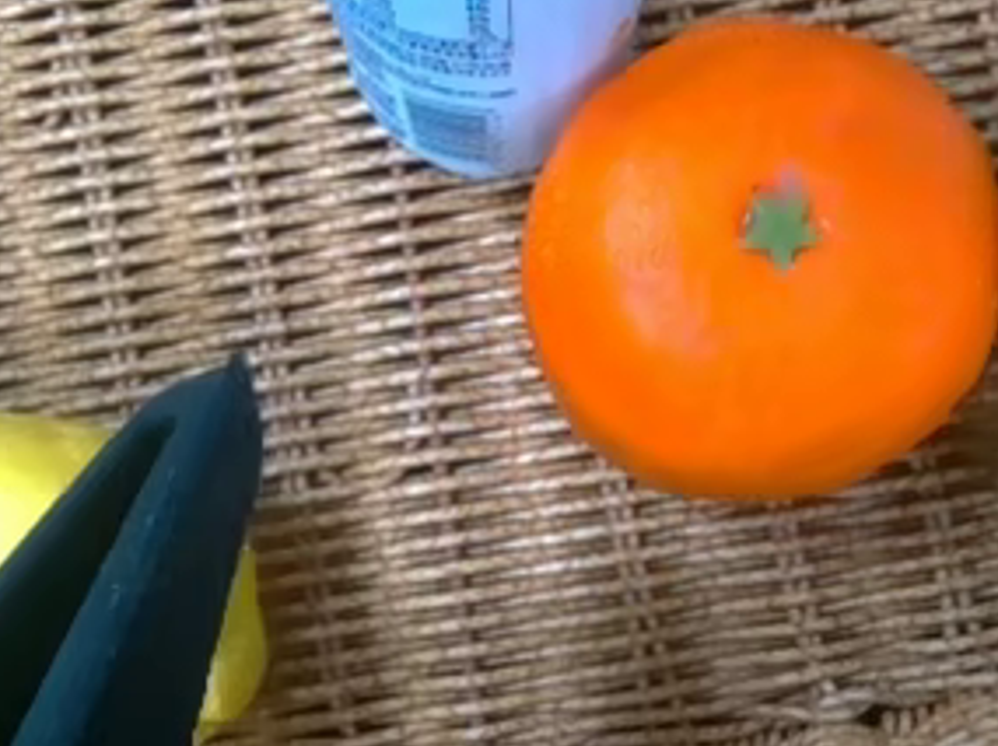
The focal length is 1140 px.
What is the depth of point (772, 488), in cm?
17.6
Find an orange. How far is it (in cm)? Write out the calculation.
Pixel: (768, 218)
Endpoints: (765, 22), (765, 499)
Apparent span = 499 - 22 = 477 px
Physical span ≈ 7.2 cm
Depth = focal length · physical span / apparent span = 1140 · 7.2 / 477 = 17.2 cm
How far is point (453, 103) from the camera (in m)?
0.169
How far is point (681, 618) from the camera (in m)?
0.210
